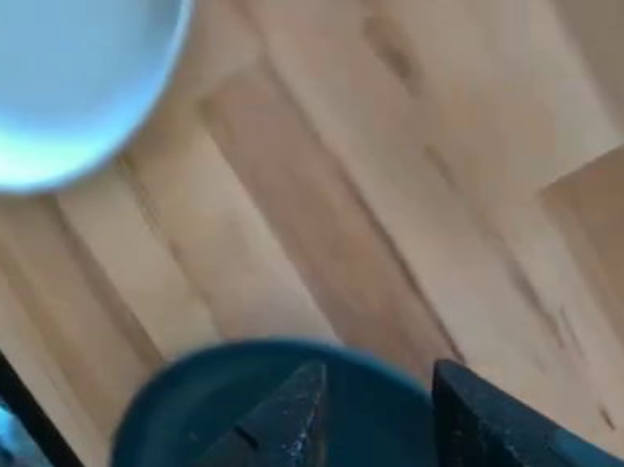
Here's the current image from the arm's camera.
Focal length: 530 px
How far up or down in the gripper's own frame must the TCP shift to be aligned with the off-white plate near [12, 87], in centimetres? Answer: For the arm to point straight at the off-white plate near [12, 87], its up/down shift in the gripper frame is 6.0 centimetres up.
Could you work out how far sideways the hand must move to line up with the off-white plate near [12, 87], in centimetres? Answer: The left/right displacement of the off-white plate near [12, 87] relative to the tool tip is 15.8 centimetres to the left.
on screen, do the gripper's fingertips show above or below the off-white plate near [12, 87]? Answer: The gripper's fingertips appear below the off-white plate near [12, 87] in the image.
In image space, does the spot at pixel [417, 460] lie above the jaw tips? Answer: No.
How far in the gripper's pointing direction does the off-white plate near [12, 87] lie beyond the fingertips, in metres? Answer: The forward distance from the fingertips along the gripper's pointing direction to the off-white plate near [12, 87] is 0.164 metres.
